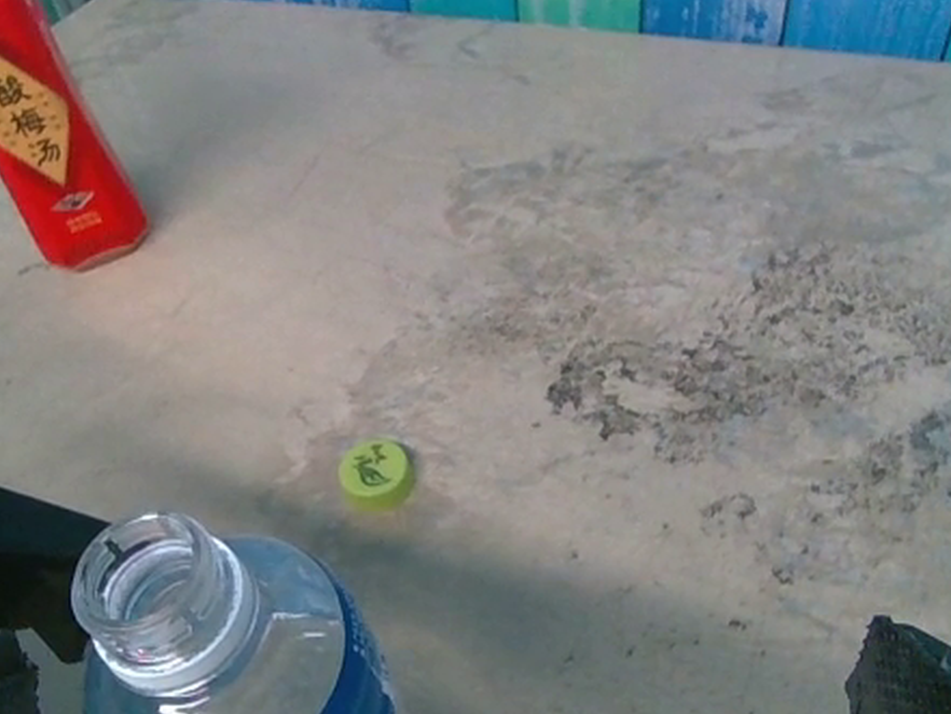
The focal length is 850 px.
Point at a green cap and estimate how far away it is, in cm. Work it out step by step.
Location: (376, 467)
Opposite edges: (339, 474), (412, 474)
Span in pixels = 412 - 339 = 73 px
Real span: about 3.0 cm
Distance from the camera = focal length * real span / span in pixels = 850 * 3.0 / 73 = 34.9 cm
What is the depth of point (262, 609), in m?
0.17
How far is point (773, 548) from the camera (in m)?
0.31
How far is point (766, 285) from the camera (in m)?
0.40
